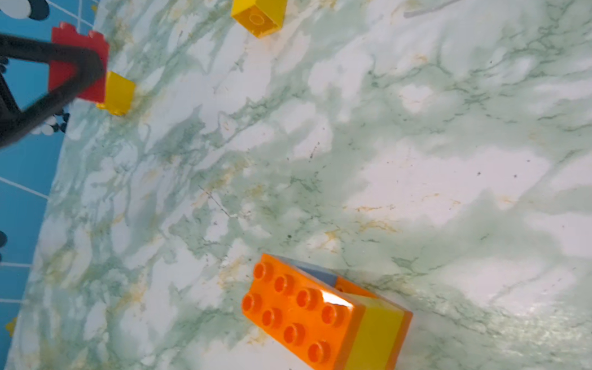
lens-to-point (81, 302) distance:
43.0 centimetres.
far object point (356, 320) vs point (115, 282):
Point (115, 282).
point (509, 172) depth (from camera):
18.0 centimetres.
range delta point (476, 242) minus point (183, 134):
-21.0 centimetres.
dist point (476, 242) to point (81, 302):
42.2 centimetres.
